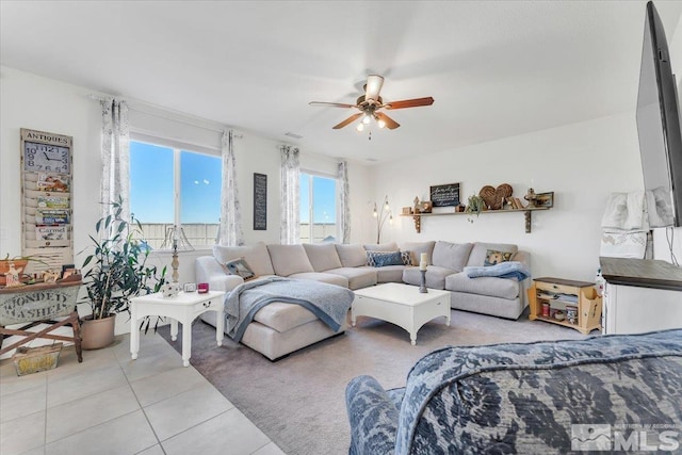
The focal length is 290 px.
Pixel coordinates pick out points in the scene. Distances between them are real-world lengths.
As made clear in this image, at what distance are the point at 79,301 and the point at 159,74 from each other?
2373mm

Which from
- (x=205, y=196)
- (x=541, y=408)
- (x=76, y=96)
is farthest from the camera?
(x=205, y=196)

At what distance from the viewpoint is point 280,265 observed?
4160 mm

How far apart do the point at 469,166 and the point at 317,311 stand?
3809 millimetres

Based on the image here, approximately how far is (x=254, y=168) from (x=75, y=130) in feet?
6.63

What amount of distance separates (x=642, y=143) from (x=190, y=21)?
10.5ft

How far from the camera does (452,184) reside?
16.9ft

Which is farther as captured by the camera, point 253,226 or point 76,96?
point 253,226

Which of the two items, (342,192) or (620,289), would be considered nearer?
(620,289)

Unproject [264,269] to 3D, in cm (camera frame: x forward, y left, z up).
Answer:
(395, 104, -57)

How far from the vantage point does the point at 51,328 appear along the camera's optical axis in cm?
231

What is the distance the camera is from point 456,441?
378 mm

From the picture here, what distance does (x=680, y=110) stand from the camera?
171cm

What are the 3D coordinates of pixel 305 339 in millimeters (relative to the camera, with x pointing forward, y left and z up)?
(2631, 326, -1021)

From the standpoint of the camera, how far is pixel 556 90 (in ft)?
9.75

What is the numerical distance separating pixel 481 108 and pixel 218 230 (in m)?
3.74

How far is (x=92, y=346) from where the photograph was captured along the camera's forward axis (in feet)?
8.73

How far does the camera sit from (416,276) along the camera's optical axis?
4504mm

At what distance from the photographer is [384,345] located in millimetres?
2750

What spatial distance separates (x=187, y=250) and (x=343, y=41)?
120 inches

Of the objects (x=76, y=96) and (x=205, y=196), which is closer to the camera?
(x=76, y=96)

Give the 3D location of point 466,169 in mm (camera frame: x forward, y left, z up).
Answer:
(5012, -2177, 1000)

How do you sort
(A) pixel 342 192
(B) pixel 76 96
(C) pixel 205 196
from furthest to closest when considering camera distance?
(A) pixel 342 192 → (C) pixel 205 196 → (B) pixel 76 96
